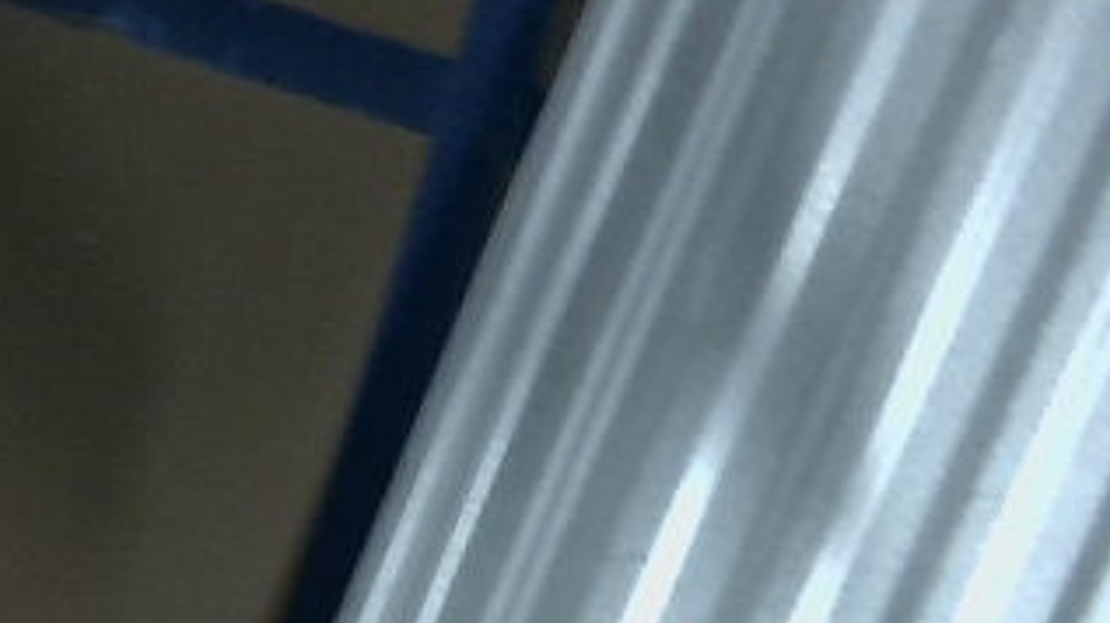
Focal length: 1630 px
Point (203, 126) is 0.00 metres above the table.
